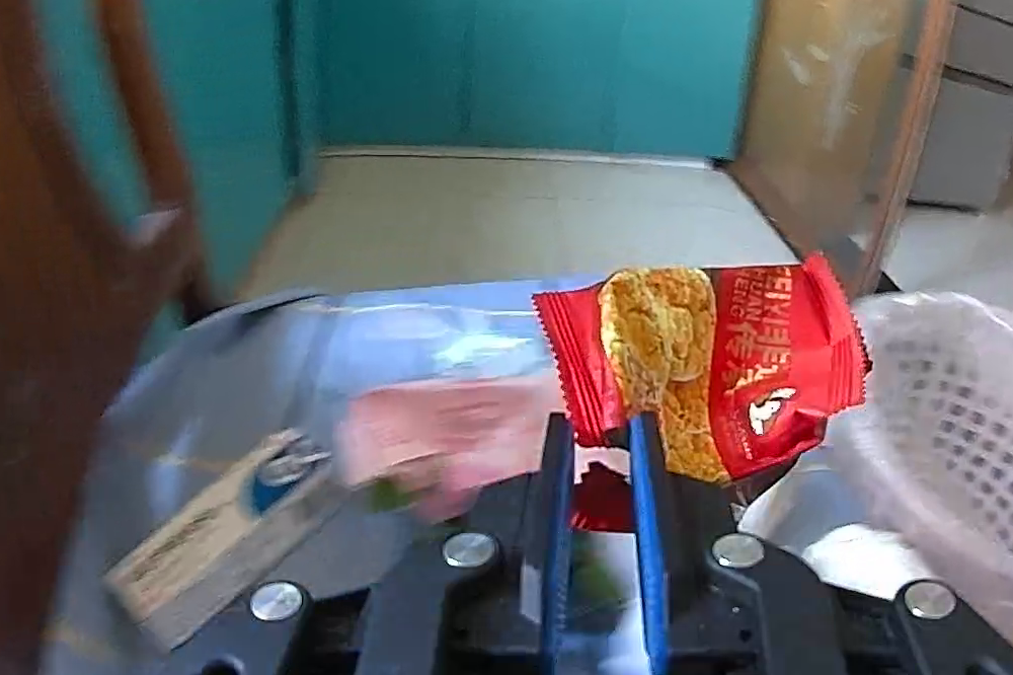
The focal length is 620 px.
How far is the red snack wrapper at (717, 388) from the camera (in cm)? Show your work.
Actual size ~ 4.6 cm
Edges: (683, 267), (742, 478)
Size in pixels = sqrt((742 - 683)**2 + (478 - 267)**2) = 219 px
Depth = focal length * actual size / size in pixels = 620 * 4.6 / 219 = 13.0 cm
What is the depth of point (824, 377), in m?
0.126
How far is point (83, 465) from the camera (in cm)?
20.0
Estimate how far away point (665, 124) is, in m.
1.881
